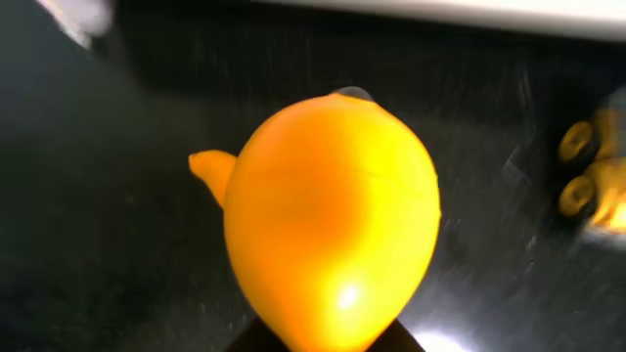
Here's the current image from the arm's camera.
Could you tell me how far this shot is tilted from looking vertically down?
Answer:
17 deg
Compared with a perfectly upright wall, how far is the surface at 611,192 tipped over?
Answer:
22 deg
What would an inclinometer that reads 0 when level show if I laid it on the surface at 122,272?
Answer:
0 deg
